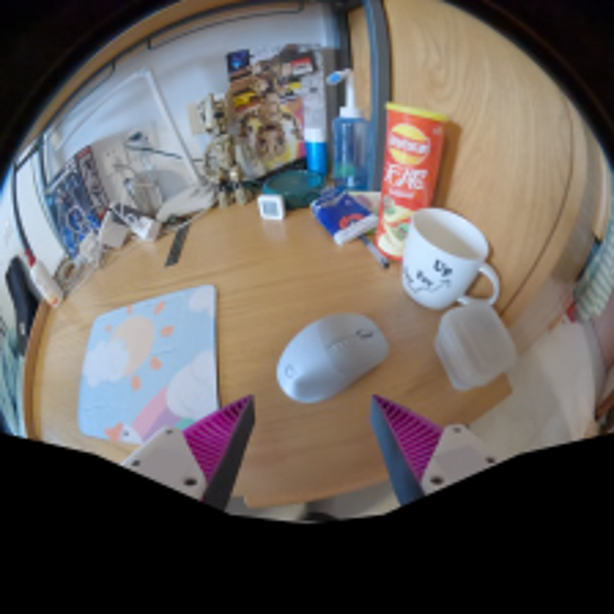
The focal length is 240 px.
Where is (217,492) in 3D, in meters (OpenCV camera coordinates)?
(-0.036, 0.074, 0.068)

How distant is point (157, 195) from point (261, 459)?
1.863ft

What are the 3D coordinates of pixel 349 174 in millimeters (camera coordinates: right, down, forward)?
(81, -257, 412)

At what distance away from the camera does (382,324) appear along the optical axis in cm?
25.7

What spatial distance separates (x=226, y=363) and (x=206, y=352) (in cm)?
2.8

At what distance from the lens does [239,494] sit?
15.6cm

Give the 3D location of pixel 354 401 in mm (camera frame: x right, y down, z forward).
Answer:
(44, 89, 208)

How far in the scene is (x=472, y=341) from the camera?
186mm

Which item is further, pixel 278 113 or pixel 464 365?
pixel 278 113

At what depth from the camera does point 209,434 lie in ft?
0.32

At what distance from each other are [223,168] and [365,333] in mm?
421

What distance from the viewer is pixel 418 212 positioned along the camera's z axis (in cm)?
23.7

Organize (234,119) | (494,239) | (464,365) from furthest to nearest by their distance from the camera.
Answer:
(234,119), (494,239), (464,365)

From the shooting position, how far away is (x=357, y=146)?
1.163ft

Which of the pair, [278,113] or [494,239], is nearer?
[494,239]

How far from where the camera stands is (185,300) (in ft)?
0.98

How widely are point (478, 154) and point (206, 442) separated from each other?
34.1cm

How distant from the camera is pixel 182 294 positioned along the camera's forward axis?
304 mm

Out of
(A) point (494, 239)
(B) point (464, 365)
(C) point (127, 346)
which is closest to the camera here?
(B) point (464, 365)

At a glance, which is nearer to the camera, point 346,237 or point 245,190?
point 346,237

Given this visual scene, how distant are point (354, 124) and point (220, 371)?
16.81 inches

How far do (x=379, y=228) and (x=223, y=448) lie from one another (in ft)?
0.99

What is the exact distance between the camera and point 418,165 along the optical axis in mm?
199
